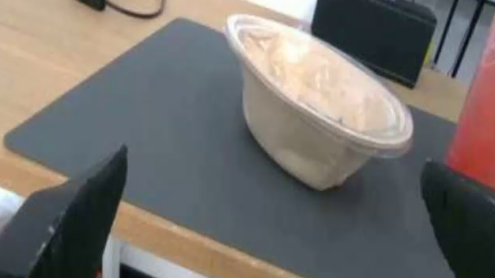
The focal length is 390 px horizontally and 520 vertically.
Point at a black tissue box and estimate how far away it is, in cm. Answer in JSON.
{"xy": [384, 32], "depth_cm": 65.0}
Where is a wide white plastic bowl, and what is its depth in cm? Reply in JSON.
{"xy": [300, 129], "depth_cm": 30.1}
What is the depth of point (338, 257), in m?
0.279
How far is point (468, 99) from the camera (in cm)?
35.8
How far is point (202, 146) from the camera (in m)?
0.340
